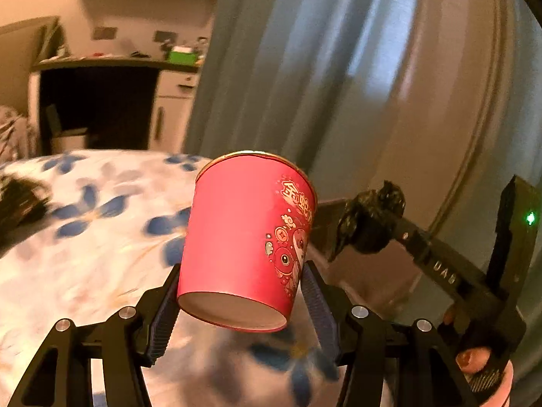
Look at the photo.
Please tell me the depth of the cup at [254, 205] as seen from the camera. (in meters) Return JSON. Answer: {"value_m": 0.103}
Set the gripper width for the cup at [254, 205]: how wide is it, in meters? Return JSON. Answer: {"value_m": 0.056}
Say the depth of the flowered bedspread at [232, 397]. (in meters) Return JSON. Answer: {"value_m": 0.133}
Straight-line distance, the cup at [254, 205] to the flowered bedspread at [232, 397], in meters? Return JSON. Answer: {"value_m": 0.146}
